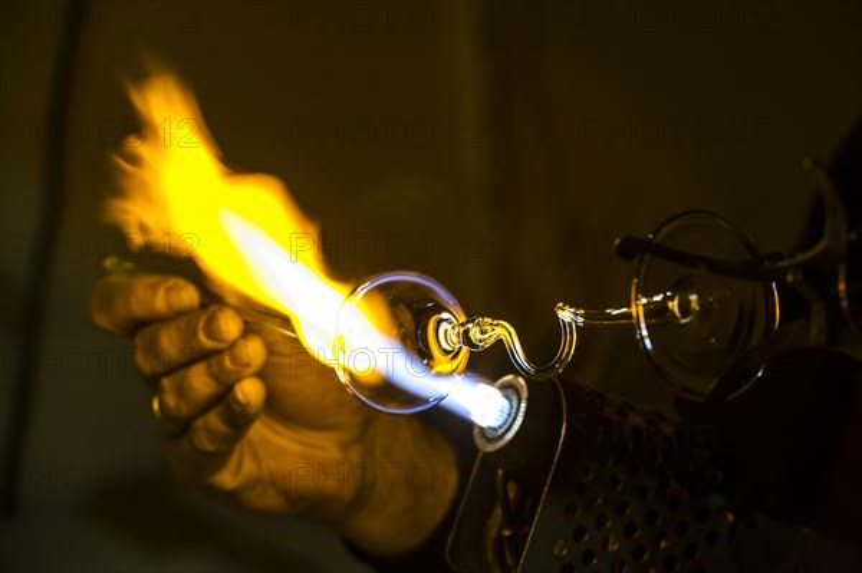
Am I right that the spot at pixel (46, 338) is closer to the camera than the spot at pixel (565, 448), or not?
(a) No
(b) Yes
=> a
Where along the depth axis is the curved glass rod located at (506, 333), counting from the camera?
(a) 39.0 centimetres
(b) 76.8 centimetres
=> a
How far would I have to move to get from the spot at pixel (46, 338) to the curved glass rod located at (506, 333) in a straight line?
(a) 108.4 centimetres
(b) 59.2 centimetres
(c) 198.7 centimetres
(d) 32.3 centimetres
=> d
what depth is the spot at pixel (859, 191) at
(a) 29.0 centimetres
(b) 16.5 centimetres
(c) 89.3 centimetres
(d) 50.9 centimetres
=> d
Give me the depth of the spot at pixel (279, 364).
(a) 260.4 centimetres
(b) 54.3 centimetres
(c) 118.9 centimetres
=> b
